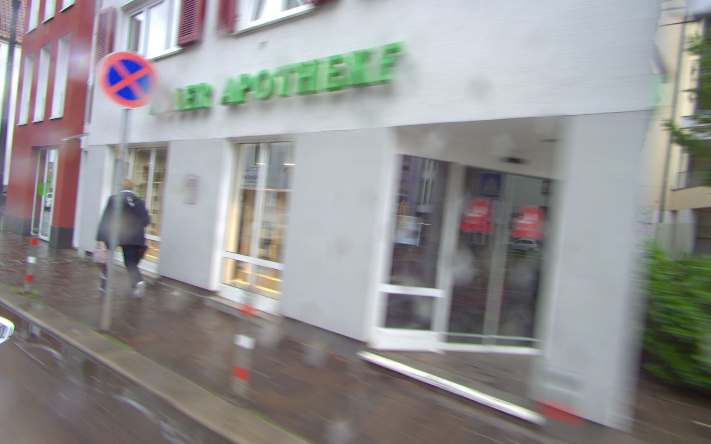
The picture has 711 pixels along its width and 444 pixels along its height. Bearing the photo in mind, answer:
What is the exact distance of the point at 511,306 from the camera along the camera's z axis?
818cm

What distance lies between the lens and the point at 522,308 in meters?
7.91

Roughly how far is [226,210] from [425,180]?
5.17 m

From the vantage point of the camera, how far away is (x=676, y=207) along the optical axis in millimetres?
14529

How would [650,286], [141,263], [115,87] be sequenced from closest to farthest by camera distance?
[115,87] → [650,286] → [141,263]

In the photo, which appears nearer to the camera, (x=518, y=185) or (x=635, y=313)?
(x=635, y=313)

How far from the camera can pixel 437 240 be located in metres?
7.09

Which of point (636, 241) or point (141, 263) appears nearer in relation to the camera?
point (636, 241)

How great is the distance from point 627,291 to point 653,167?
2.84ft

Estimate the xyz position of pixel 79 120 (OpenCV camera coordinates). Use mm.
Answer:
(-6812, -2643, 8976)

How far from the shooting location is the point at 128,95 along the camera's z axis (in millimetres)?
3914

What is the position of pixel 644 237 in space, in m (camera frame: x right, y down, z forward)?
(2.04, 0.04, 2.59)

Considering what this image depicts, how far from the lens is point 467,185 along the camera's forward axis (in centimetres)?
850

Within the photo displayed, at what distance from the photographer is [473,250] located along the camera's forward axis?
22.2ft

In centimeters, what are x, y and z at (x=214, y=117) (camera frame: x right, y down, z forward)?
(-214, -167, 550)

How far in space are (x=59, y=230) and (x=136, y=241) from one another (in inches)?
207

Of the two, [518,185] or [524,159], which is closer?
[524,159]

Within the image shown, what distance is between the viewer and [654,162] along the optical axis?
257 cm

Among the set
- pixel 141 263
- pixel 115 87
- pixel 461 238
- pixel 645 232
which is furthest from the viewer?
pixel 461 238

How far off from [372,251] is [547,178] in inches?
91.3

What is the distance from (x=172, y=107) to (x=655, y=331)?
7253mm

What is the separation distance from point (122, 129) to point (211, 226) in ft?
11.7

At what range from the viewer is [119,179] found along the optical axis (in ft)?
25.6
